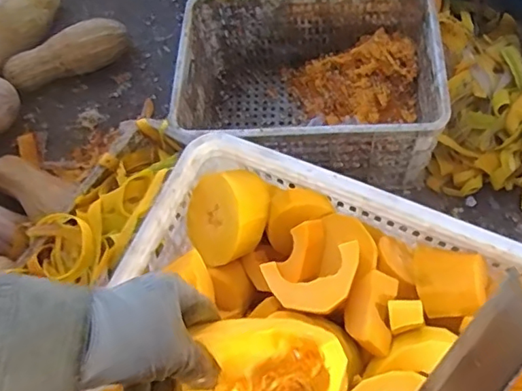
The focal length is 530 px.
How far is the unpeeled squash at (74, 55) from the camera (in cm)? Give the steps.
Edge pixels: (4, 78), (127, 29)
Actual size ≈ 34.5 cm
Size in the image = √((127 − 4)² + (78 − 29)²) = 132 px
Distance = focal length × actual size ÷ size in the image = 530 × 34.5 ÷ 132 = 138.5 cm
